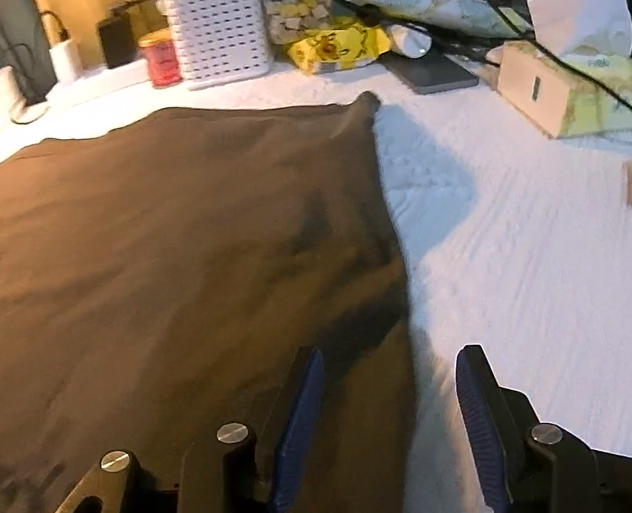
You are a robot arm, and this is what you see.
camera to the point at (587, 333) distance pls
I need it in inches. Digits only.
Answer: 6.1
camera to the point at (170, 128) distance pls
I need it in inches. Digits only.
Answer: 13.1
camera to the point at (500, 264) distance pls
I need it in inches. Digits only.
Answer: 7.5
